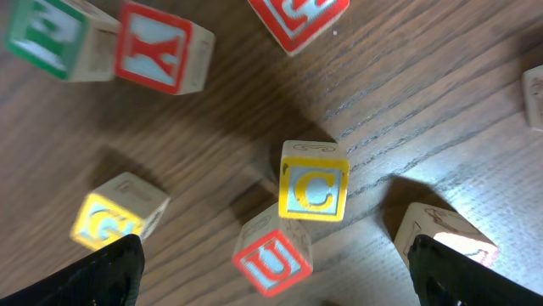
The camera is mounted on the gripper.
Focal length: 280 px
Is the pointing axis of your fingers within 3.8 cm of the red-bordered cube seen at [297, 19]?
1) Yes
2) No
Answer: 2)
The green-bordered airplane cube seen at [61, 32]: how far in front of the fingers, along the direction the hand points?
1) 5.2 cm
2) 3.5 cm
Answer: 1)
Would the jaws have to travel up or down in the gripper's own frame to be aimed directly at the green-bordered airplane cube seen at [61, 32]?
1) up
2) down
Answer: 1)
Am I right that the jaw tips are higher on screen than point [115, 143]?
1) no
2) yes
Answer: 1)
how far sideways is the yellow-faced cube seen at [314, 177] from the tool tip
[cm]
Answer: 1.9 cm to the right.
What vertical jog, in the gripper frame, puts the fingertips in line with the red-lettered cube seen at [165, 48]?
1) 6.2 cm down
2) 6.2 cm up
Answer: 2)
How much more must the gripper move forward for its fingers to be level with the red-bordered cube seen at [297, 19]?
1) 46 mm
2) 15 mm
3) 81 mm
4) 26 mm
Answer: 1)
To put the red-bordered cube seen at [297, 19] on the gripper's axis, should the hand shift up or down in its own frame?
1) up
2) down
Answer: 1)
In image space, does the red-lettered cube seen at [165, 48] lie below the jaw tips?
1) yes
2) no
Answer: 2)
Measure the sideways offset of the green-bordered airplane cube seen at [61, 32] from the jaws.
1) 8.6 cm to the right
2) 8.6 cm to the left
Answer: 2)
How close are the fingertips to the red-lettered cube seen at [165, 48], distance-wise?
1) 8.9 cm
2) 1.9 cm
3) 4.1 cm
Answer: 1)
